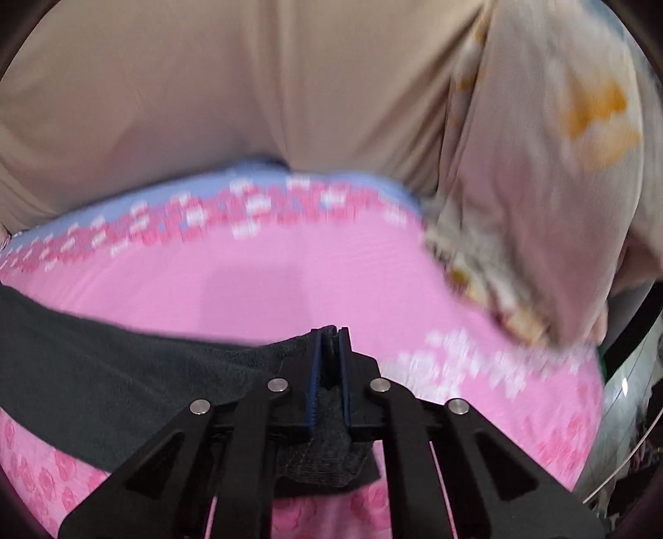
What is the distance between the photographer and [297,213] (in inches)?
13.02

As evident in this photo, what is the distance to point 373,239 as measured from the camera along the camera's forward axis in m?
0.295

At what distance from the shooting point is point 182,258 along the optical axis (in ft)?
0.844

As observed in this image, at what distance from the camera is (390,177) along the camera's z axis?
41.7 cm

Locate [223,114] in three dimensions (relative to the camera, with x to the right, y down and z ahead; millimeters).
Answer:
(-173, -249, 326)

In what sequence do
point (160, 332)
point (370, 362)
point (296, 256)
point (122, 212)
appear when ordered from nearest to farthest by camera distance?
1. point (370, 362)
2. point (160, 332)
3. point (296, 256)
4. point (122, 212)

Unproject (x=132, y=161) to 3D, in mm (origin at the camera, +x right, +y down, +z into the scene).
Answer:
(-360, -197, 326)

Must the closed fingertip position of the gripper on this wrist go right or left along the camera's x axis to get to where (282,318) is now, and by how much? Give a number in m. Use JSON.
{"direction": "left", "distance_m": 0.042}

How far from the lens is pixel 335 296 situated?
0.228m

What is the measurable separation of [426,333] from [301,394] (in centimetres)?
15.3

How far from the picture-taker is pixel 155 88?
239 mm

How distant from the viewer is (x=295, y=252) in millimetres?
273

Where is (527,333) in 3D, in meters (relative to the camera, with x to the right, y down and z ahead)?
(0.247, 0.079, 0.247)

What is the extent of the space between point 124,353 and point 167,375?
4.8 cm

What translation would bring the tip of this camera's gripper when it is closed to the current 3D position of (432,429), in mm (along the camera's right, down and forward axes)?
(30, 13, -65)

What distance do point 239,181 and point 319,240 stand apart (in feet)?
0.690

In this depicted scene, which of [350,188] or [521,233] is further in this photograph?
[350,188]

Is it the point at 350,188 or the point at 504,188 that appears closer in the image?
the point at 504,188

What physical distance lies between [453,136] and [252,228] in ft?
1.070

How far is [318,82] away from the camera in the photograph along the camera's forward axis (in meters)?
0.288

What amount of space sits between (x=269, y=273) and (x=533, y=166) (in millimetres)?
297

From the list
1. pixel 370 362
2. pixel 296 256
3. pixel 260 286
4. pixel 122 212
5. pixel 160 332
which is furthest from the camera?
pixel 122 212

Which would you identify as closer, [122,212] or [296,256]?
[296,256]

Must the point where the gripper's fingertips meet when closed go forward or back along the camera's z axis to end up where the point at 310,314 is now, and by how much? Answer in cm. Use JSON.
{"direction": "forward", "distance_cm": 8.2}

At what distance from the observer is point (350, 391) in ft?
0.260

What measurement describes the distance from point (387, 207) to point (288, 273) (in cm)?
18.9

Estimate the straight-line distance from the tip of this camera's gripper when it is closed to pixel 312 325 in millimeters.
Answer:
76
